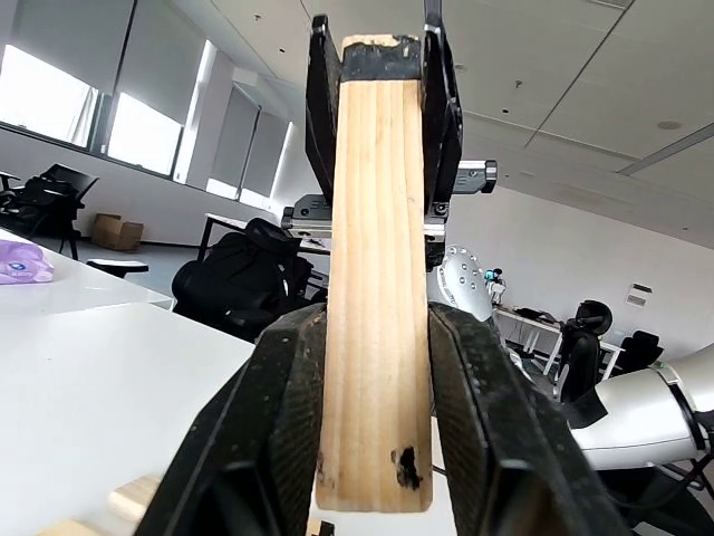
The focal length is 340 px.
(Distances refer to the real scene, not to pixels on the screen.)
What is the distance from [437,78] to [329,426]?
0.113 meters

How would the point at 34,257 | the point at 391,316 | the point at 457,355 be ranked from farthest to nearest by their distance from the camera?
1. the point at 34,257
2. the point at 391,316
3. the point at 457,355

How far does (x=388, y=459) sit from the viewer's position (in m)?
0.079

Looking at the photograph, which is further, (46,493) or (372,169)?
(46,493)

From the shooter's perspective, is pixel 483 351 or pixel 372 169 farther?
pixel 372 169

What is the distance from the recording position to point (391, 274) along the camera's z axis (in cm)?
9.5

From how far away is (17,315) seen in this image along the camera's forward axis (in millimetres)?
521

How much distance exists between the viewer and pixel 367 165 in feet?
0.356

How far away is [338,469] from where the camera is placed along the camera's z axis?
79 mm

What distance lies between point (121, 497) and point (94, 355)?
279 millimetres

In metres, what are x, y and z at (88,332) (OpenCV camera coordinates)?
(-0.452, 0.068, 0.547)

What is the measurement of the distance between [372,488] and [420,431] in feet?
0.055

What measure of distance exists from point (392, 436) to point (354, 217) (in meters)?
0.062

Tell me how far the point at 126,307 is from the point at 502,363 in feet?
2.636

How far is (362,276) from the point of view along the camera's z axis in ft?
0.315

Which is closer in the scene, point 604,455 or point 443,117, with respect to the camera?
point 443,117

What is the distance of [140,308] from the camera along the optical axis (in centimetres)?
69.8

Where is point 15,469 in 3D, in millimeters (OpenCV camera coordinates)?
(-304, 154, 283)

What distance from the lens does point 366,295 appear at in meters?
0.093

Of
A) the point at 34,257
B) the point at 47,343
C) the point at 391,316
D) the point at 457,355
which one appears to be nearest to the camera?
the point at 457,355

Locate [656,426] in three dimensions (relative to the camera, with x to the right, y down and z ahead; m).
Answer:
(0.243, 0.115, 0.286)

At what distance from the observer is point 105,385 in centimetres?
43.3

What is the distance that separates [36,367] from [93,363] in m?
0.060
